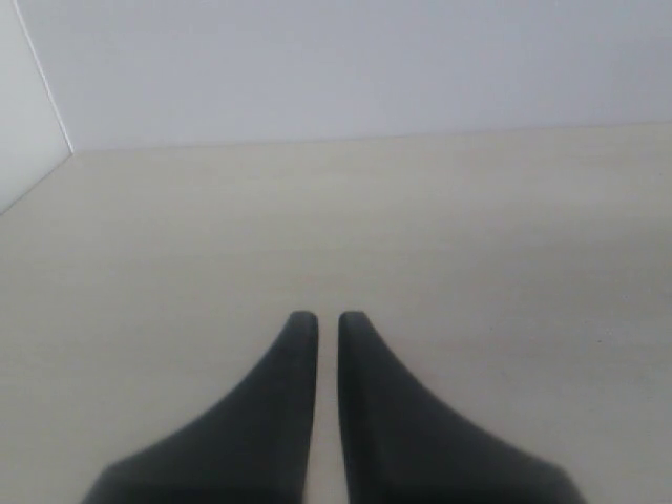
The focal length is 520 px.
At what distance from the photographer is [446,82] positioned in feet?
2.131

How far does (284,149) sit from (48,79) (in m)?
0.317

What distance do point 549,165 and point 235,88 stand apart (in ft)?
1.284

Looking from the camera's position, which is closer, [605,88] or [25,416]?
[25,416]

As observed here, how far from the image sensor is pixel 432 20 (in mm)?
607

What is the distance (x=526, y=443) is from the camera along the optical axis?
296 millimetres

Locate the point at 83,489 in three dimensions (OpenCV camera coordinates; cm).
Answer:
(-14.3, 14.9, 29.8)

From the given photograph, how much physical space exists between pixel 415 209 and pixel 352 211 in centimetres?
6.5

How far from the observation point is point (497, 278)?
42.1 centimetres

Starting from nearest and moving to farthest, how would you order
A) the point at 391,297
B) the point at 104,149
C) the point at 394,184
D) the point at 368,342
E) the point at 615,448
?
the point at 368,342, the point at 615,448, the point at 391,297, the point at 394,184, the point at 104,149

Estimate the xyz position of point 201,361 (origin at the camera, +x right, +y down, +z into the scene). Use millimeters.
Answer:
(-95, 95, 373)

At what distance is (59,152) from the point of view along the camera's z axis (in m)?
0.715

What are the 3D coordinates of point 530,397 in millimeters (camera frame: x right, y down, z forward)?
(121, 104, 321)

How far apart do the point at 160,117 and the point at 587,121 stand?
55.6cm

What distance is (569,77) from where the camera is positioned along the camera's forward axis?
0.634 meters

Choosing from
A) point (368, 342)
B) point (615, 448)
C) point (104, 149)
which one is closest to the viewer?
point (368, 342)

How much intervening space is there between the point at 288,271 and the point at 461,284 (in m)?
0.149

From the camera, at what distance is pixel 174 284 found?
455 mm

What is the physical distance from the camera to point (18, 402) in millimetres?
358

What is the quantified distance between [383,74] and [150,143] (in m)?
0.332

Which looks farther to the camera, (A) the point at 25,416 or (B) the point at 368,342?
(A) the point at 25,416

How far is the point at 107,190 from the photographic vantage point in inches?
24.74
